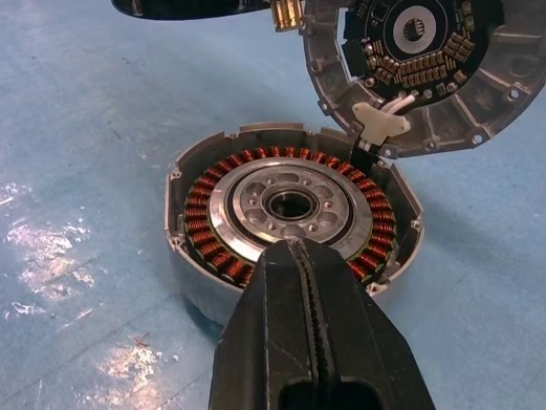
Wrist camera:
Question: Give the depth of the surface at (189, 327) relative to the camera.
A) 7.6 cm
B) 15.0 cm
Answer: B)

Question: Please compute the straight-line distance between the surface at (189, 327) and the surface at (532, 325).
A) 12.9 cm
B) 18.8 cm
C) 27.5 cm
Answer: A)

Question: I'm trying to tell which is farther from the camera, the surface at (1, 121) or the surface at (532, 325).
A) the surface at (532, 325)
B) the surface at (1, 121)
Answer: B)

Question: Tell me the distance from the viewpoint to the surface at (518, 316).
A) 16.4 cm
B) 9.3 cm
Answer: A)

